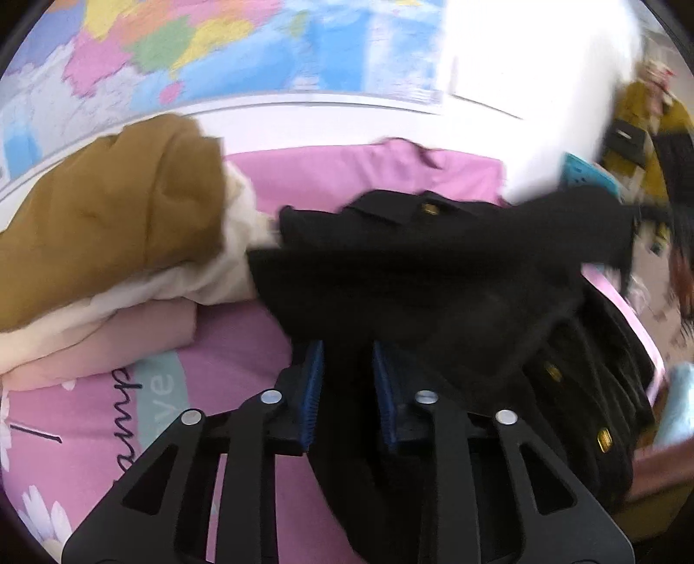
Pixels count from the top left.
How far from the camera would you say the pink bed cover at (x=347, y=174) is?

roughly 407 millimetres

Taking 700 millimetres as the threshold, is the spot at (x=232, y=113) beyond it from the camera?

no

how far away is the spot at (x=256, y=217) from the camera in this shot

roughly 242 millimetres

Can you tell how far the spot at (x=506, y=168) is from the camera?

roughly 564 millimetres

